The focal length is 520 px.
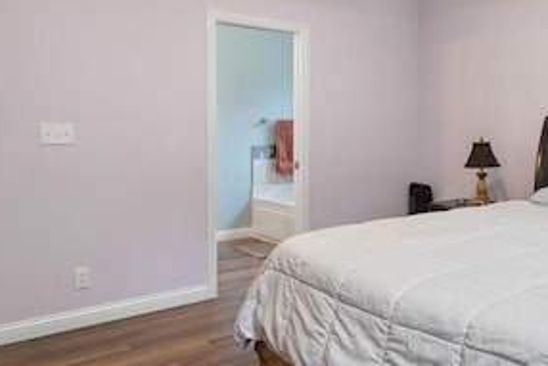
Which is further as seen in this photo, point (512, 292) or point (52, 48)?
point (52, 48)

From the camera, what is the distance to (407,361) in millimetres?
1519

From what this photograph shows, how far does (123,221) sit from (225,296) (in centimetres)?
90

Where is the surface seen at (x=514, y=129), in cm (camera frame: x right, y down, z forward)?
(191, -41, 380)

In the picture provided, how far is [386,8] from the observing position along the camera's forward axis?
14.7 ft

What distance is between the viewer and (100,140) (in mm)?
3590

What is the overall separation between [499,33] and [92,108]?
298cm

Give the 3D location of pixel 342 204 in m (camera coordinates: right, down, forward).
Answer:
(0.61, 0.17, 4.49)

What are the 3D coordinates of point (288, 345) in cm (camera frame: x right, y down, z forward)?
(8, 61, 212)

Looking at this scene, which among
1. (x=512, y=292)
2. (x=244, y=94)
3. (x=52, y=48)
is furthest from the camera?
(x=244, y=94)

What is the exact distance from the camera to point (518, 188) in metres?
3.87

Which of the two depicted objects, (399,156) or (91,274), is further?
(399,156)

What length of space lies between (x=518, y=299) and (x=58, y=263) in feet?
9.44

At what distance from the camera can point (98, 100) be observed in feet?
11.7

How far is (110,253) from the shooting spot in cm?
369

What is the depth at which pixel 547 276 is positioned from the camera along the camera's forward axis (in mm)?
1574

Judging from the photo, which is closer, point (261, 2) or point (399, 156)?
point (261, 2)

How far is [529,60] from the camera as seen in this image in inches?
141

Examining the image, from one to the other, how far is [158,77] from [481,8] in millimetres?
2578

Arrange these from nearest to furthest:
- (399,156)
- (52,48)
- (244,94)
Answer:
(52,48) < (399,156) < (244,94)

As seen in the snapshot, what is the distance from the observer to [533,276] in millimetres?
1585

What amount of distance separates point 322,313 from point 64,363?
1757 mm

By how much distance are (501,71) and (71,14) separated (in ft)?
9.94
